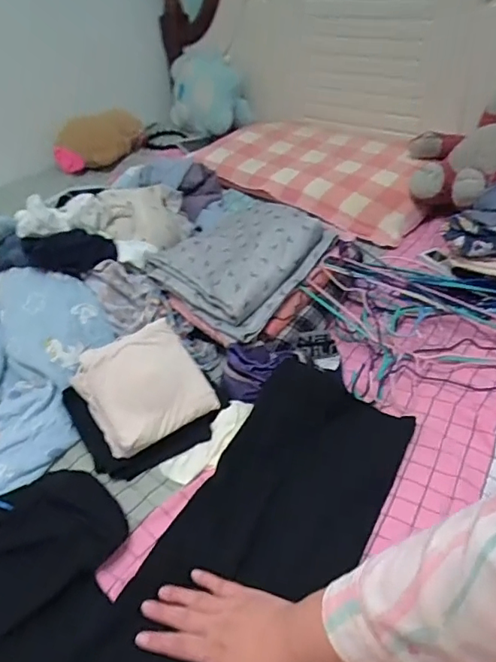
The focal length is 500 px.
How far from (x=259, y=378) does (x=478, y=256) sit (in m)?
0.450

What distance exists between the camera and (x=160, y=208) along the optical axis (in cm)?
96.6

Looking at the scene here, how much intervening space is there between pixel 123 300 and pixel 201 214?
1.293 ft

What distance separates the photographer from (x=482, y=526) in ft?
1.082

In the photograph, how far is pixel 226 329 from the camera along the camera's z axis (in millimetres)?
815

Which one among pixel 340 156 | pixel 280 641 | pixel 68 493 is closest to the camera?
pixel 280 641

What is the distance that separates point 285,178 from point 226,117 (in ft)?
1.497

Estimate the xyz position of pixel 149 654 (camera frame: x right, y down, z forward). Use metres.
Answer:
(-0.099, 0.327, 0.508)

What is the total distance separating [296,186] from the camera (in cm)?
124.8

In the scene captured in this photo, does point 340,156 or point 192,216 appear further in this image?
point 340,156

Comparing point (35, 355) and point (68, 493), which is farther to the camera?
point (35, 355)

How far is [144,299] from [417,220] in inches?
25.54

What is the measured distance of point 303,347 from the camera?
808 mm

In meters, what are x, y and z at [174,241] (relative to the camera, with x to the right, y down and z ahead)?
(-0.143, -0.175, 0.979)

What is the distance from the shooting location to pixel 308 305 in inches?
33.85

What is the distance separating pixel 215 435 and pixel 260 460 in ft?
0.269

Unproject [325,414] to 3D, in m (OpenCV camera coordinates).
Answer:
(0.111, 0.119, 0.720)

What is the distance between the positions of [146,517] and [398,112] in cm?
118.4

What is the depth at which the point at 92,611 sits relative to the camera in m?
0.542

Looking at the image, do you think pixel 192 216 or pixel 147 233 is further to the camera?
pixel 192 216

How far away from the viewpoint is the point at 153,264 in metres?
0.884

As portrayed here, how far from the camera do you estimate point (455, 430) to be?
0.699 metres

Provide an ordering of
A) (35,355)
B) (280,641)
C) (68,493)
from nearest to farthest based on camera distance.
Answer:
1. (280,641)
2. (68,493)
3. (35,355)
